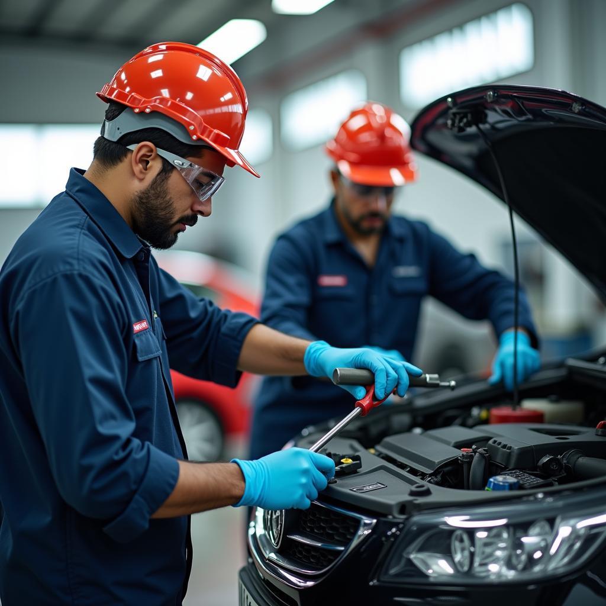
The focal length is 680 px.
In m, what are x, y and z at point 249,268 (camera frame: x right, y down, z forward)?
(-1.06, -0.67, 13.41)

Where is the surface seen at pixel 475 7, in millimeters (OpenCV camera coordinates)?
(1871, -3199, 7367)

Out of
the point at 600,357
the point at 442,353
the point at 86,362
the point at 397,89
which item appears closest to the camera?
the point at 86,362

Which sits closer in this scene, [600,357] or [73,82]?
[600,357]

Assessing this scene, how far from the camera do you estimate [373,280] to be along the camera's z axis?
2582mm

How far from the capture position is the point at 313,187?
11.4m

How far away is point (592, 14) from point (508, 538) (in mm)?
6549

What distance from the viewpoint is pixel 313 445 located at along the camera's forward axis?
5.52ft

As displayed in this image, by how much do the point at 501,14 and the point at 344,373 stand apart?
264 inches

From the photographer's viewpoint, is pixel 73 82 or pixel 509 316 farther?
pixel 73 82

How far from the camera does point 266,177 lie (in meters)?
12.7

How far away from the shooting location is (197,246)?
45.3 feet

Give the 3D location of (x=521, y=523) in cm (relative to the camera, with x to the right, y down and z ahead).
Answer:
(38, 38, 118)

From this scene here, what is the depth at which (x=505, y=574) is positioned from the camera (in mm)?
1149

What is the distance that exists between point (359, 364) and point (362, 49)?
27.5ft

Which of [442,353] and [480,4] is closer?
[442,353]

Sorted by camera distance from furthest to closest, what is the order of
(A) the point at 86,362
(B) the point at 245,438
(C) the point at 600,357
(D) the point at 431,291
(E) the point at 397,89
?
(E) the point at 397,89
(B) the point at 245,438
(D) the point at 431,291
(C) the point at 600,357
(A) the point at 86,362

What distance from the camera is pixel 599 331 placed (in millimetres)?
6504

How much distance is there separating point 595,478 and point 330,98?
32.1 feet

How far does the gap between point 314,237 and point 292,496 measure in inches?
54.8

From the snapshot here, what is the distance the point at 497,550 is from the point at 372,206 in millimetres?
1590

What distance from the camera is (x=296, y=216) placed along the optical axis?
12.0 metres

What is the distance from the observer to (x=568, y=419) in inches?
81.2
